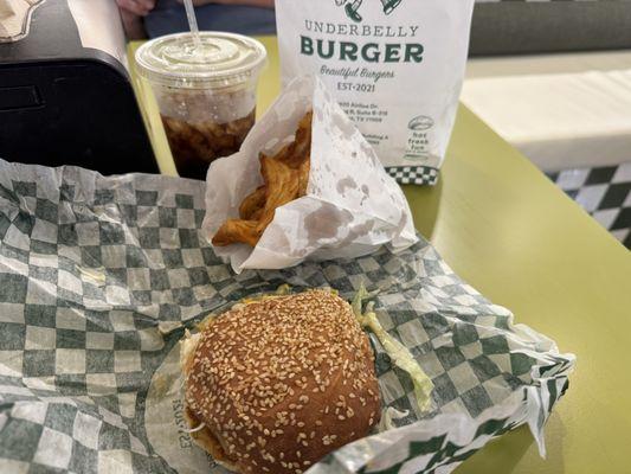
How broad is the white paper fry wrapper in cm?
13.8
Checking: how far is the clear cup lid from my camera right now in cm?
52.1
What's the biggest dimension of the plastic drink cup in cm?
10.8
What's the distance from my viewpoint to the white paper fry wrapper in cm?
45.5
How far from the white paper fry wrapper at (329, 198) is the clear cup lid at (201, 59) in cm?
15.4
